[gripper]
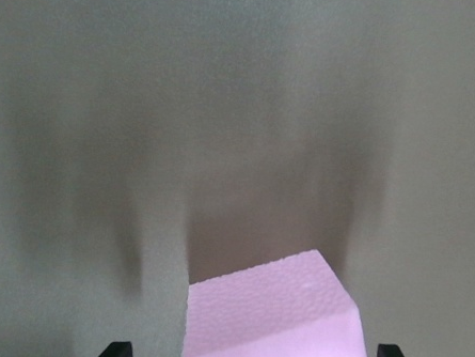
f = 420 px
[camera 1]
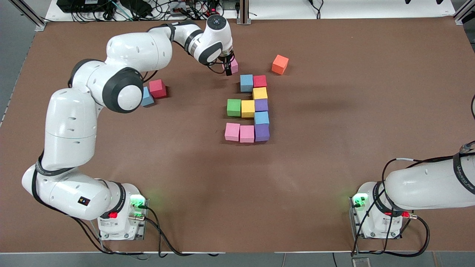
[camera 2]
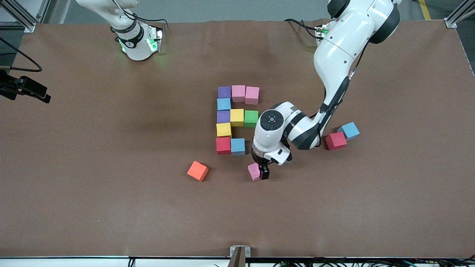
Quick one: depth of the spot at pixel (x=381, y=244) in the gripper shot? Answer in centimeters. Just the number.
18.6
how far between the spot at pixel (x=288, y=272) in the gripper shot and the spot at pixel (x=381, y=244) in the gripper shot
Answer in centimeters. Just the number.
5.0
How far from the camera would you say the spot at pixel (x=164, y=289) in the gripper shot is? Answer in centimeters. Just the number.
18.2
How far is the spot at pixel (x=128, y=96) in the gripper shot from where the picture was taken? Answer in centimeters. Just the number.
17.0
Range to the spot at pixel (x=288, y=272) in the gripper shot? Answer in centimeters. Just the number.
16.9
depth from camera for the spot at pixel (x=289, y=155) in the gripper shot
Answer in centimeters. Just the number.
17.7
